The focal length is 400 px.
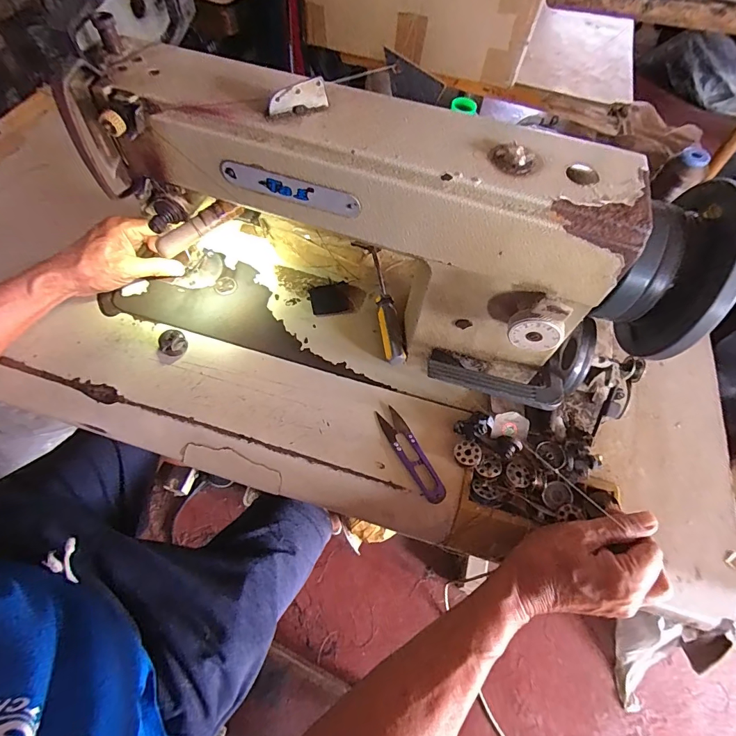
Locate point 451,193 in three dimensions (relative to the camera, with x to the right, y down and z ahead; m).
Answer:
(0.055, -0.115, 0.265)

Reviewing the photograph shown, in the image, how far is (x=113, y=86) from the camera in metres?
0.284

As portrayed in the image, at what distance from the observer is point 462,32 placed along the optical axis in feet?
2.176

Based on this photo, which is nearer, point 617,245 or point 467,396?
point 617,245

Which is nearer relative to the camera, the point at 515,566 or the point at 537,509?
the point at 515,566

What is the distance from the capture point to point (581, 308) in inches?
12.16

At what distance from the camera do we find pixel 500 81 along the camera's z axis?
70.4 cm

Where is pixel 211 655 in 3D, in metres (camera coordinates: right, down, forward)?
(-0.163, 0.301, 0.423)

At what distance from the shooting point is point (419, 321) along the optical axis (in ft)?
1.239

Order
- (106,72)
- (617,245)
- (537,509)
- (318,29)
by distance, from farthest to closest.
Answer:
(318,29), (537,509), (106,72), (617,245)

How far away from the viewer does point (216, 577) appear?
46.2cm

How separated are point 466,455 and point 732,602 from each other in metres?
0.252

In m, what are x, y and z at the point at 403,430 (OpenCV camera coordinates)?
(0.035, 0.062, 0.399)

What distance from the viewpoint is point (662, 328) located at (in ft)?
0.980

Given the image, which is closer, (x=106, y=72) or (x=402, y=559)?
(x=106, y=72)

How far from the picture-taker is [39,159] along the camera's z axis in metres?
0.572

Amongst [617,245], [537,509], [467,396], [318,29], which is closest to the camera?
[617,245]

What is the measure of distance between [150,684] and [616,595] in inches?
17.71

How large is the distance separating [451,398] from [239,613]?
0.330 m

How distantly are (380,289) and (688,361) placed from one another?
0.365 m

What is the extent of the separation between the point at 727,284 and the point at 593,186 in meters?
0.104

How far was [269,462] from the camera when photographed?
38.9cm

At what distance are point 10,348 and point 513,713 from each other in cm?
117.4
